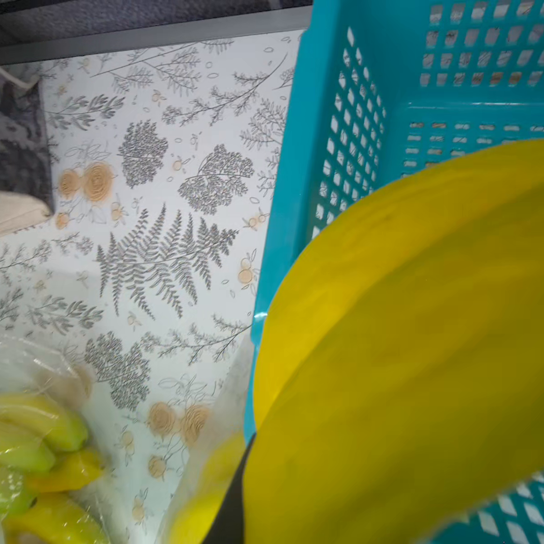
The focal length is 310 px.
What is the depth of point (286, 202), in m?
0.14
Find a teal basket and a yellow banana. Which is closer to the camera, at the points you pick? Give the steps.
Teal basket: at (425, 82), depth ≈ 21.0 cm
Yellow banana: at (28, 410), depth ≈ 26.4 cm
Depths: 21.0 < 26.4
Closer: teal basket
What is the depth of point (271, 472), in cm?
6.0
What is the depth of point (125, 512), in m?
0.28
